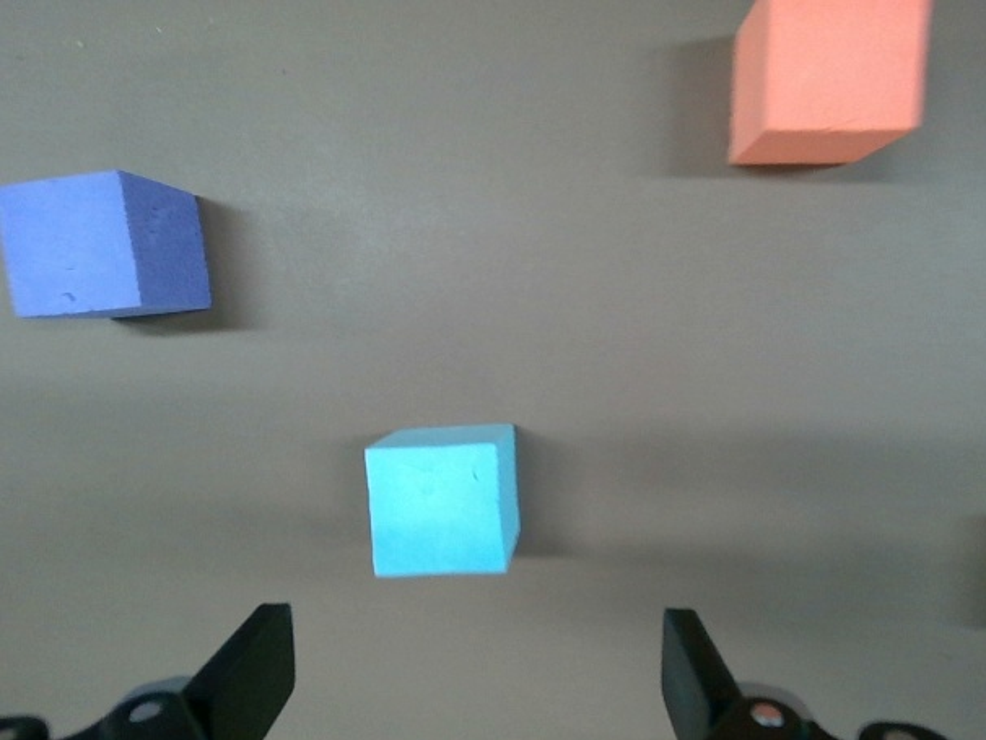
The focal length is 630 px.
- How far across, left or right, is the block at (106, 243) from the jaws?
[A] left by 0.177 m [B] right by 0.177 m
- [A] left by 0.177 m
- How far in front of the tool tip does the block at (106, 243) sit along the gripper's pointing direction, ignoring sideways offset?
[A] 0.227 m [B] 0.386 m [C] 0.655 m [D] 0.134 m
- [D] 0.134 m
- Which way, up or down in the wrist camera picture, should the jaws move so they point straight at the block at (106, 243)?
[A] up [B] down
- [A] up
